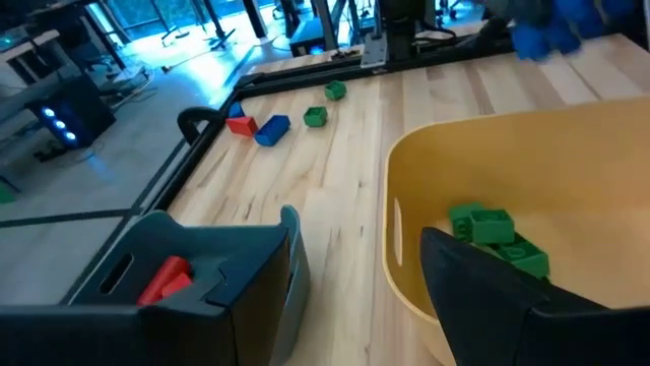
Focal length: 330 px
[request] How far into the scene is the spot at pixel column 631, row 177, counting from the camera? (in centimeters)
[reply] 29.0 cm
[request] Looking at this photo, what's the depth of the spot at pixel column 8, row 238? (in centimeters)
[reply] 216.2 cm
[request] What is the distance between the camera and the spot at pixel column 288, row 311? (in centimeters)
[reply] 27.6 cm
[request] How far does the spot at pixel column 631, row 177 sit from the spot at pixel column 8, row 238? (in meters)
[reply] 3.057 m
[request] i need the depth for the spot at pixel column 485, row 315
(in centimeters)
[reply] 7.0 cm
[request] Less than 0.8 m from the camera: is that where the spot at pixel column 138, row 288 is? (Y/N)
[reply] Y
